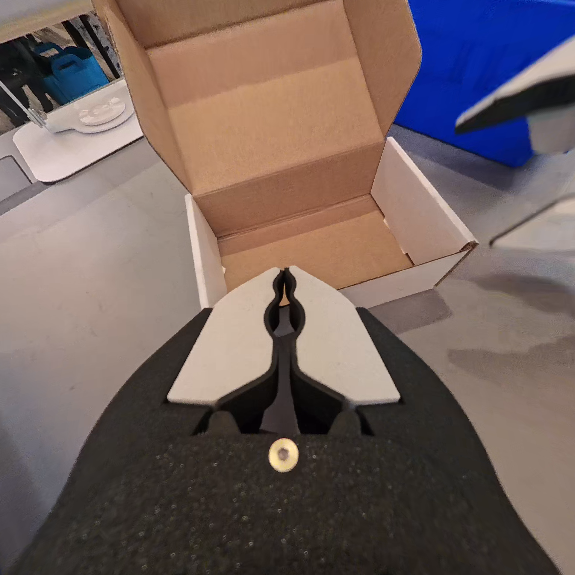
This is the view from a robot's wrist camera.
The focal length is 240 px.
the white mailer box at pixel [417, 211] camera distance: 16.2 cm
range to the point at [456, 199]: 21.4 cm
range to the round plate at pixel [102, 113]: 32.3 cm
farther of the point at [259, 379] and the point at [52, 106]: the point at [52, 106]
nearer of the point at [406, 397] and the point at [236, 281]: the point at [406, 397]
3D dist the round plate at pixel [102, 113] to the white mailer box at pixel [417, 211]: 41.3 cm
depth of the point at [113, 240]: 23.1 cm
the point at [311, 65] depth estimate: 17.1 cm
